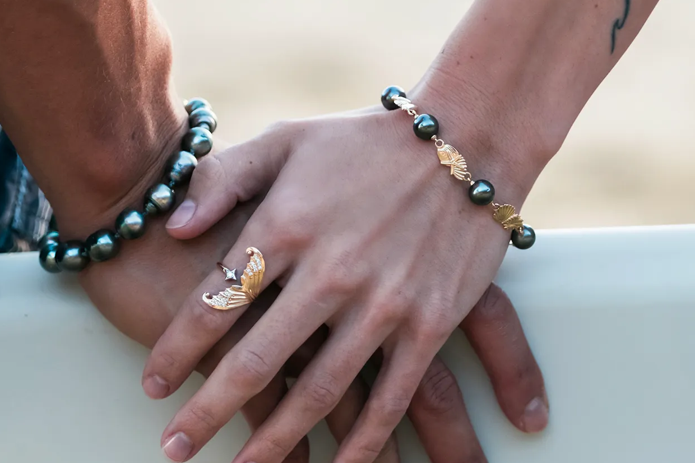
- How big is the black pearl bracelet at 151,207 along its longest side? Give it in m. Leave out the unit.
= 0.078
- How far does the camera sit from the black pearl bracelet at 151,207? Give it in m. Leave out the unit.
= 0.582
